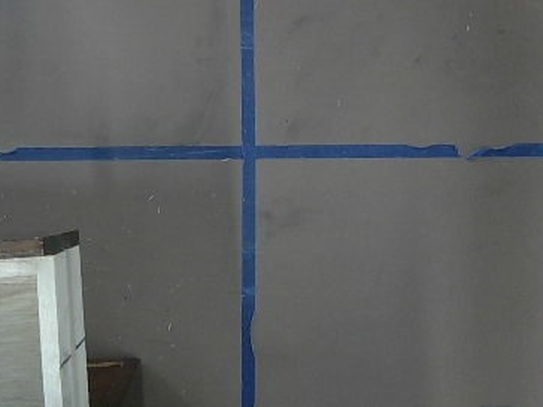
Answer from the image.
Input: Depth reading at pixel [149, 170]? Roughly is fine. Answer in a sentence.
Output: Pixel [149, 170] has a depth from the camera of 508 mm.
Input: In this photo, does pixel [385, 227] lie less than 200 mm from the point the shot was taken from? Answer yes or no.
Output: no
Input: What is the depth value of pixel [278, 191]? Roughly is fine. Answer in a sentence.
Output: In camera coordinates, pixel [278, 191] has a depth of 515 mm.
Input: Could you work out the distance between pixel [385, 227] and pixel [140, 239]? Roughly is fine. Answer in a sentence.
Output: distance from pixel [385, 227] to pixel [140, 239] is roughly 181 mm
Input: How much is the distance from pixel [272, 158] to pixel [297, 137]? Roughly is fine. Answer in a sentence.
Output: A straight line from pixel [272, 158] to pixel [297, 137] would be 24 mm long.
